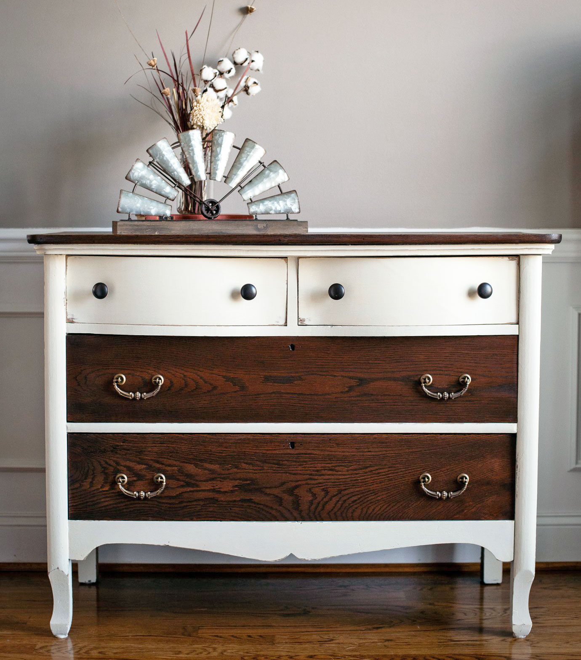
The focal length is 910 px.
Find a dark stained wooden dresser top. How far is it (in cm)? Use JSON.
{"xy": [292, 239], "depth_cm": 180.5}
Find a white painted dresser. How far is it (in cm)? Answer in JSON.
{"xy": [294, 395], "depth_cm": 184.9}
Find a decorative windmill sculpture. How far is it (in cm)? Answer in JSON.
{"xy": [179, 178], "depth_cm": 199.6}
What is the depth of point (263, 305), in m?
1.835
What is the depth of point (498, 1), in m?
2.266
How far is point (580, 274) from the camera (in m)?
2.322
